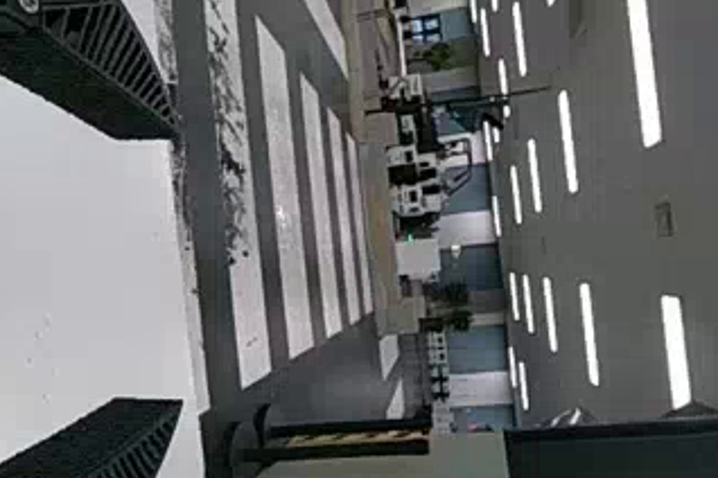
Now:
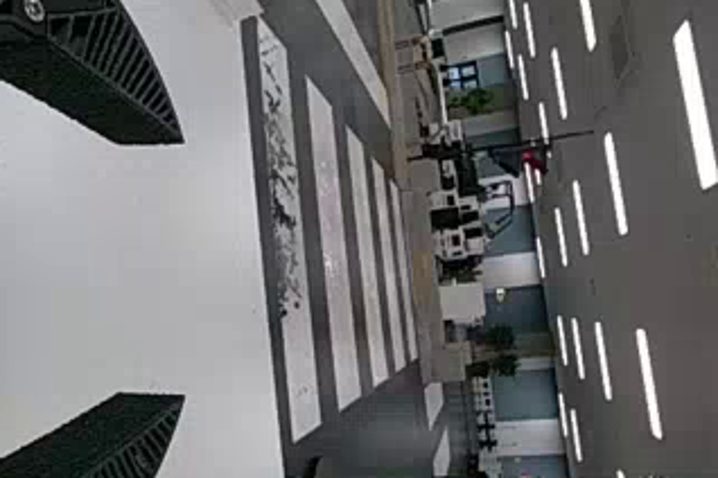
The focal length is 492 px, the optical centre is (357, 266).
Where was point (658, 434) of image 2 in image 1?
[595, 381]
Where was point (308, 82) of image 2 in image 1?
[257, 22]
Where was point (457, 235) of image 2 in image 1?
[414, 191]
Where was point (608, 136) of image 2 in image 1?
[562, 94]
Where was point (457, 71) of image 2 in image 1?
[420, 23]
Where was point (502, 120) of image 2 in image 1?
[463, 77]
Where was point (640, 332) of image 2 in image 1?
[584, 287]
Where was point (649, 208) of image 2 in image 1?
[597, 166]
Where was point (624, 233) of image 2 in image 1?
[574, 191]
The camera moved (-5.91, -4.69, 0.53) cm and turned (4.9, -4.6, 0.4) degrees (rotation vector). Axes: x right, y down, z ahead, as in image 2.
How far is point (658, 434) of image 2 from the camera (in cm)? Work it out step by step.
Match in image 1: (595, 381)
Lens distortion: small
Corrected for the turn = (595, 381) rotated by (-4.9, 4.6, -0.4) degrees = (654, 431)
Shift in x = 654 - 658 = -4 px, too small to triangulate
Depth by eye ≈ 551.6 cm
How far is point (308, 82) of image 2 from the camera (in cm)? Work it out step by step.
Match in image 1: (257, 22)
Lens distortion: small
Corrected for the turn = (257, 22) rotated by (-4.9, 4.6, -0.4) degrees = (299, 76)
Shift in x = 299 - 308 = -9 px, too small to triangulate
Depth by eye ≈ 334.7 cm
